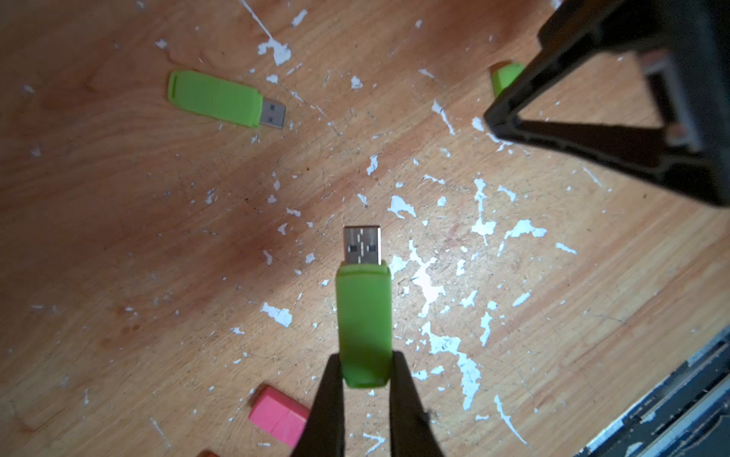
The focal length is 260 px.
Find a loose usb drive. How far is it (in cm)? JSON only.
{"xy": [221, 98], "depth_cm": 12.8}
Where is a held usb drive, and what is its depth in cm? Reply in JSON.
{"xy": [365, 316], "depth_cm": 8.2}
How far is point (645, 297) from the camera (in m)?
0.20
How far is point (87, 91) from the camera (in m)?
0.12
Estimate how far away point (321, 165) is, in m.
0.15
